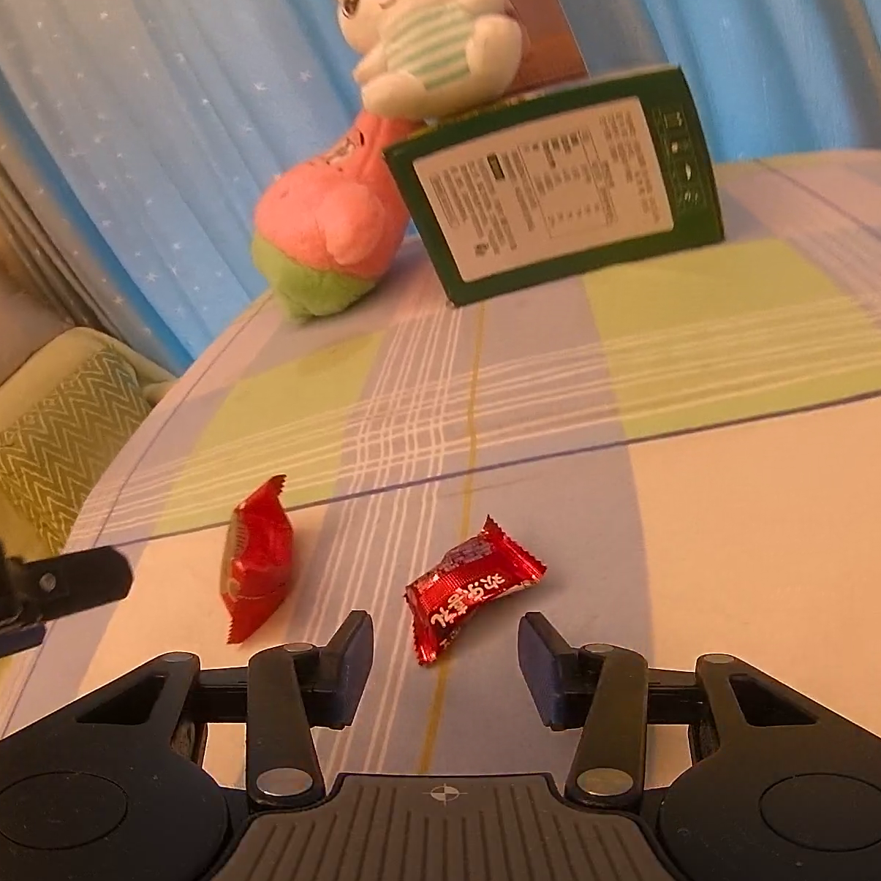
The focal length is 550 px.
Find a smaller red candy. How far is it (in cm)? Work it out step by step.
Position in the image: (471, 588)
Edges: (413, 636), (519, 544)
Size in pixels = √((519 − 413)² + (636 − 544)²) = 140 px
Real size ≈ 5.0 cm
Distance from the camera = focal length × real size / size in pixels = 550 × 5.0 / 140 = 19.6 cm
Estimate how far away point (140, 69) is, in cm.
64.5
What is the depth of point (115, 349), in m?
1.120
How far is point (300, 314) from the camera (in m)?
0.472
